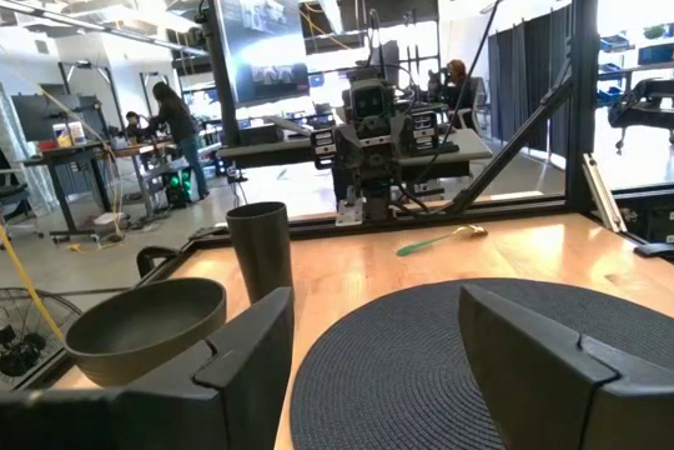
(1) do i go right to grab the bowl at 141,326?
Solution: No
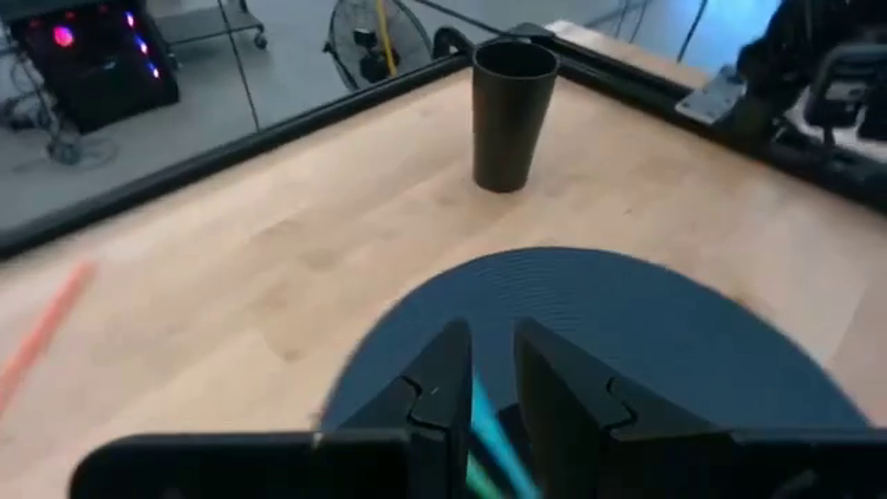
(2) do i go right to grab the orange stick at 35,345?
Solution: No
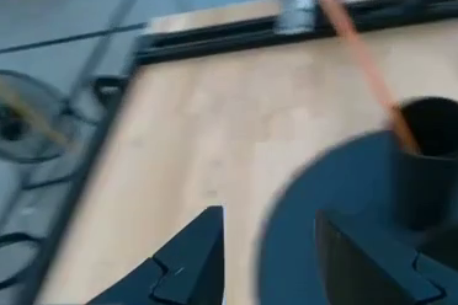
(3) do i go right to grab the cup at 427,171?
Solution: Yes
